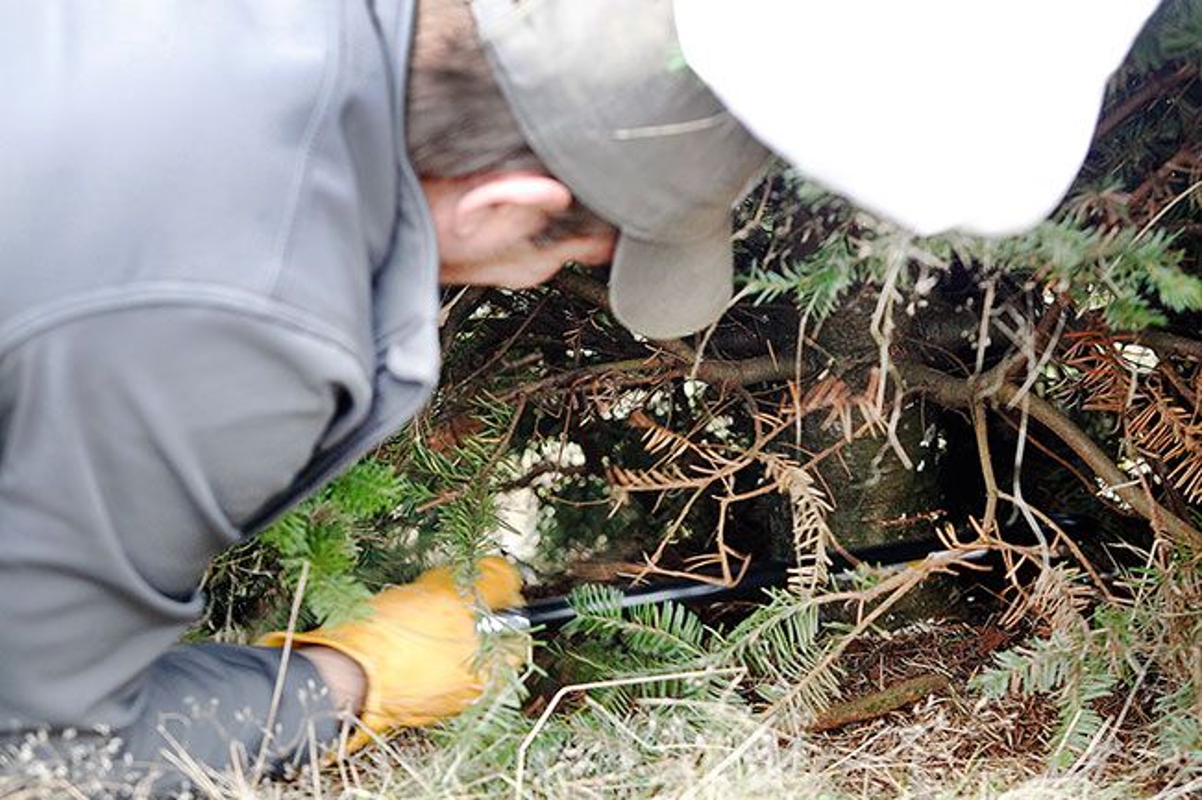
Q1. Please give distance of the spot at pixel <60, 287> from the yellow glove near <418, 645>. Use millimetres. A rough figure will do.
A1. Approximately 362mm.

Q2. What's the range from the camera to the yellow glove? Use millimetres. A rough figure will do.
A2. Approximately 1217mm.

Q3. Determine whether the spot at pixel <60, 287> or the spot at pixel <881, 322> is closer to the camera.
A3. The spot at pixel <60, 287>.

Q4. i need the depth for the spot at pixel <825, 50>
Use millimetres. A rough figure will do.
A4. Approximately 991mm.

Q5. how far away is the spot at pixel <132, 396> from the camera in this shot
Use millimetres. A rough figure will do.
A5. Approximately 972mm.

